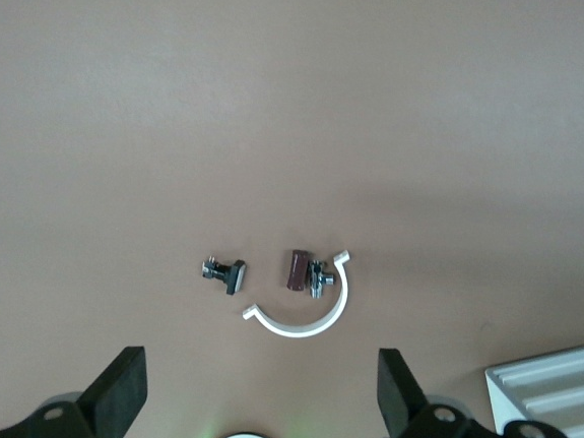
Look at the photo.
What depth does the camera see the surface at [322, 37] at, in m?
0.568 meters
I want to know how far the surface at [323, 244] is from the camera. In m, please.
0.633 meters
Estimate the distance from the camera to the surface at [309, 390]. In m, please.
0.688 meters
For this image, determine the depth of the surface at [104, 95]. In m, please.
0.584 meters
Would you say the surface at [82, 332] lies more than 1 meter from where the camera is? True or false?
False
